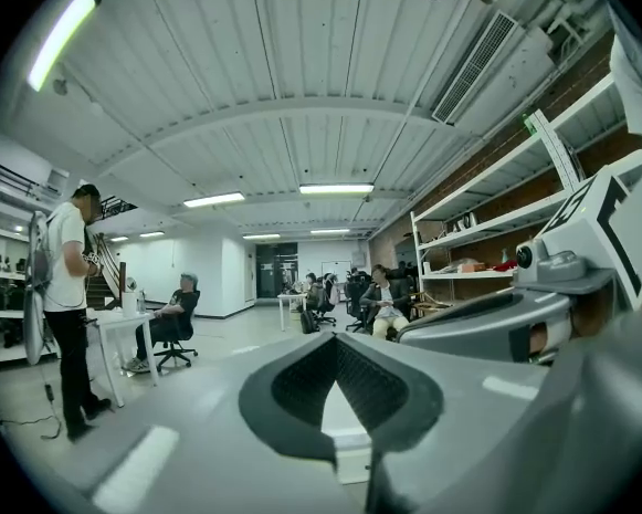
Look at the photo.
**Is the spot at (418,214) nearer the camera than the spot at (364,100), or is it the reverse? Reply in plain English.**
The spot at (364,100).

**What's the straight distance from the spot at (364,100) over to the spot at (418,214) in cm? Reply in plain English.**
approx 253 cm

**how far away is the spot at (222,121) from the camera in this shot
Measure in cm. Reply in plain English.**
128 cm.

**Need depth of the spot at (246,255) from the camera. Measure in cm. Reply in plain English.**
Around 560 cm.

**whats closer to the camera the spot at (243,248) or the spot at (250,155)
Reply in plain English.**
The nearer one is the spot at (250,155).

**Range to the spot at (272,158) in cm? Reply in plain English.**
I'd estimate 224 cm.

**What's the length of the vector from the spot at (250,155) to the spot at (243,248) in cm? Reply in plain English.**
That's roughly 393 cm.

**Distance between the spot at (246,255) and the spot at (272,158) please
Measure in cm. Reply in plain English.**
I'd say 408 cm.

